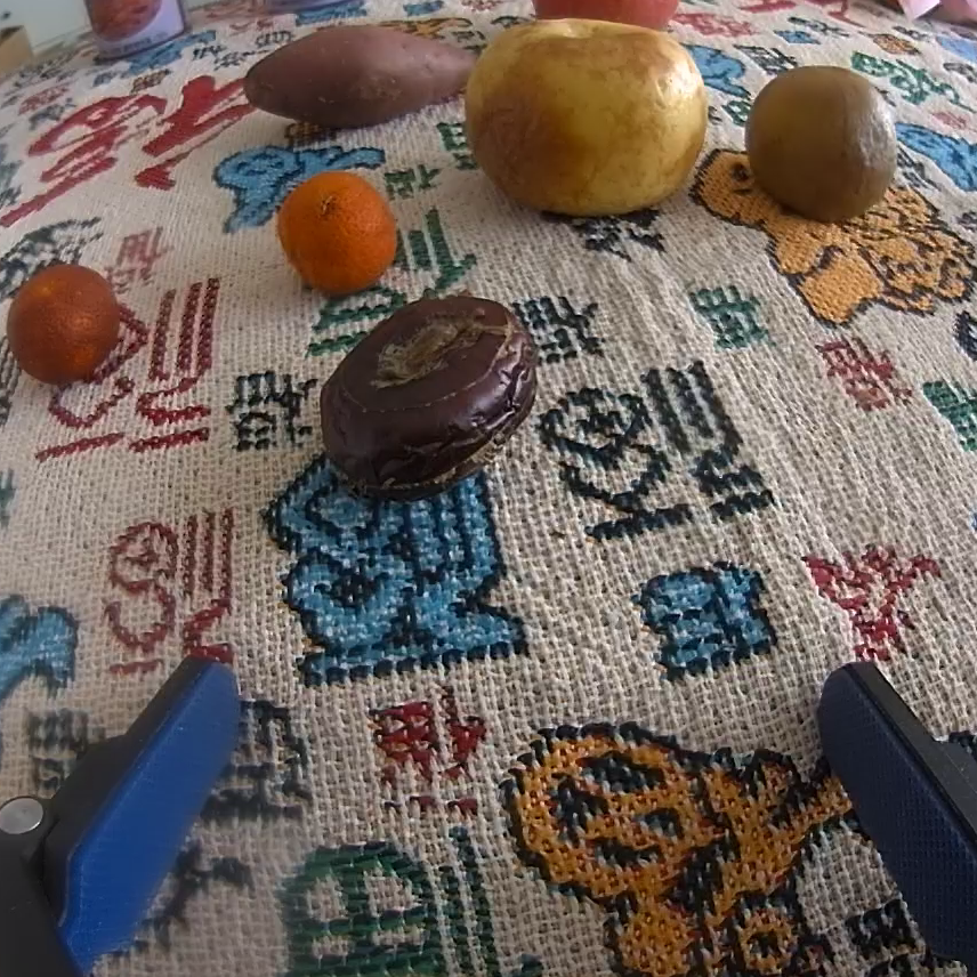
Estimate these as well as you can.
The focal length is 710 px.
Input: In image coordinates, is the sweet potato located right or left of the large yellow fruit near (x=584, y=116)? Format: JSON
Output: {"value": "left"}
Input: For the large yellow fruit near (x=584, y=116) to reach the dark round fruit near (x=438, y=385), which vertical direction in the image does it need to move? Format: JSON
Output: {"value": "down"}
Input: Is the width of the dark round fruit near (x=438, y=385) under 2 cm? Format: JSON
Output: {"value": false}
